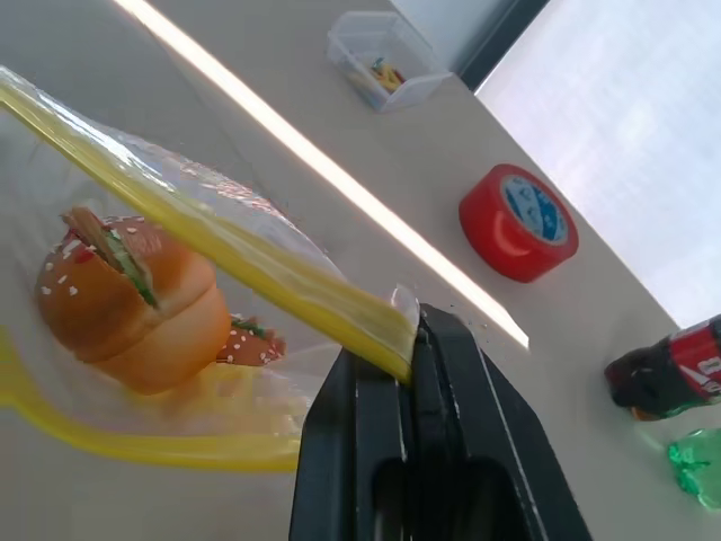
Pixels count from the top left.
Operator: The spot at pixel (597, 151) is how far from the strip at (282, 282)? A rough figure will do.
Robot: Roughly 824 mm.
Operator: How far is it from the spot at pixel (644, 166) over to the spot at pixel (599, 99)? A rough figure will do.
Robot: Estimated: 131 mm.
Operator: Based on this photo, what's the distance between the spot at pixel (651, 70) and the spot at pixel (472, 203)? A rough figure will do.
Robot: I get 477 mm.
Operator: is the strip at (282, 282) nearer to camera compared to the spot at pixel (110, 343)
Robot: Yes.
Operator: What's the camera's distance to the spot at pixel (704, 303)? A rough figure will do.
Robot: That's 709 mm.
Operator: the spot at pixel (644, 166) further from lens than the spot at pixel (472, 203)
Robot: Yes.
